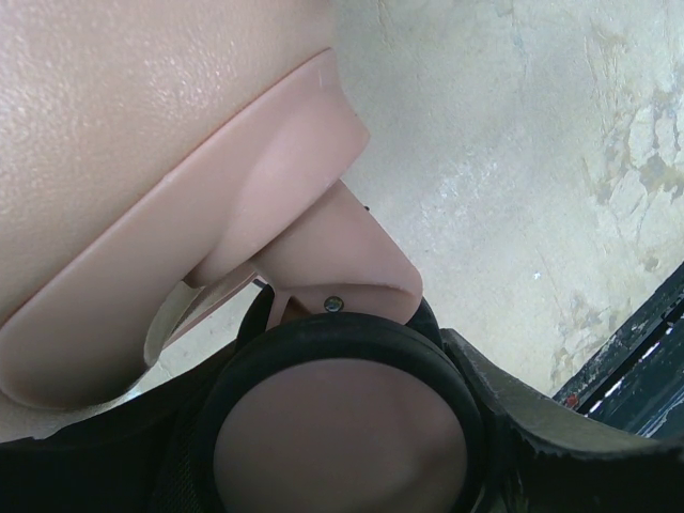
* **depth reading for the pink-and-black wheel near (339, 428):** 3 inches
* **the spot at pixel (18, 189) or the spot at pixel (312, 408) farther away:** the spot at pixel (312, 408)
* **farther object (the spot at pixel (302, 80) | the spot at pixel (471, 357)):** the spot at pixel (471, 357)
